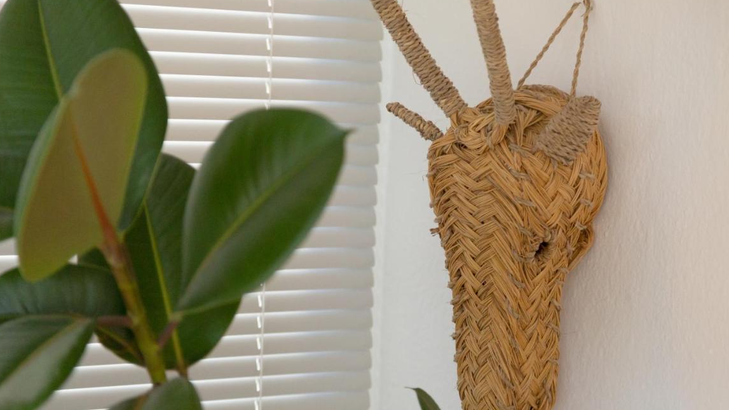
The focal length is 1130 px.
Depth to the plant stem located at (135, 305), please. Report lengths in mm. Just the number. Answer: 807
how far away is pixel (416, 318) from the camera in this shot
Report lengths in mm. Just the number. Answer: 1337
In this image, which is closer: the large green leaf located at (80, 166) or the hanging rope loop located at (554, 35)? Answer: large green leaf
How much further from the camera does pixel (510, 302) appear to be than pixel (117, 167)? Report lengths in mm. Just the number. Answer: 335
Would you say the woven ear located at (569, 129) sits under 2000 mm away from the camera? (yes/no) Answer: yes
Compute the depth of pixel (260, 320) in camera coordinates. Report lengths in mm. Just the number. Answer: 1402
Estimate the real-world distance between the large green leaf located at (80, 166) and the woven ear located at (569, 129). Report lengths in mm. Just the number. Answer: 468
